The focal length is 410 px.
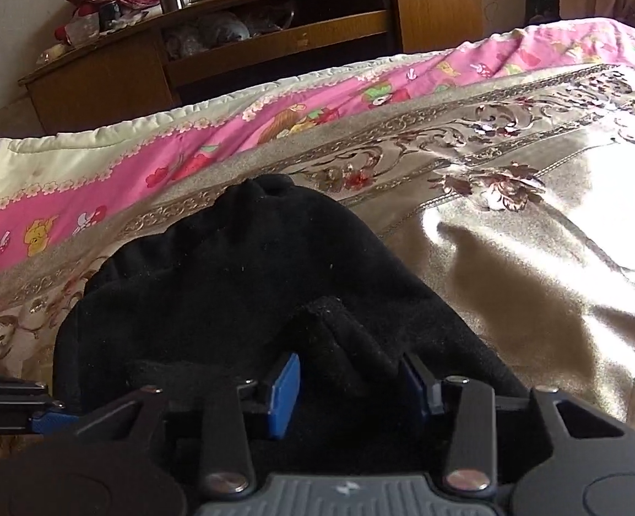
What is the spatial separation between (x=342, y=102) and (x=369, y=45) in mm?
675

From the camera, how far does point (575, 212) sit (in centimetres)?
25.4

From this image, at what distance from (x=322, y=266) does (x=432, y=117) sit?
0.271 meters

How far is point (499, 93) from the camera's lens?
44.8 cm

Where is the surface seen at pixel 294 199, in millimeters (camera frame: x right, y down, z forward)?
(-14, -36, 248)

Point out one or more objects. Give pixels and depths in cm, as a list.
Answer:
- shiny gold floral bedspread (599,224): 24.2 cm

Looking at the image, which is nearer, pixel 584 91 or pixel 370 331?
pixel 370 331

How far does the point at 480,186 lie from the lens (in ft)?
0.951

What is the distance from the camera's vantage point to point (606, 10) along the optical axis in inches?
48.75

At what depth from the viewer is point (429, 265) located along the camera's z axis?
24.1 centimetres

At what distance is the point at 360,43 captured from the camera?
101.3 centimetres

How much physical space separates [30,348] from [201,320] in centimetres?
17.7

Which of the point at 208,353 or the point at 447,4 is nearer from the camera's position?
the point at 208,353

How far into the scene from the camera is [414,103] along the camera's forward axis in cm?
45.9

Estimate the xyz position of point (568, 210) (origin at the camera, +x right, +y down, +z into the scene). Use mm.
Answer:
(182, -36, 257)

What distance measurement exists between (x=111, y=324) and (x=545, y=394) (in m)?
0.223

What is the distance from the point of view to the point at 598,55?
0.584 m

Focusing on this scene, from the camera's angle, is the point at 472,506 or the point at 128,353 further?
the point at 128,353
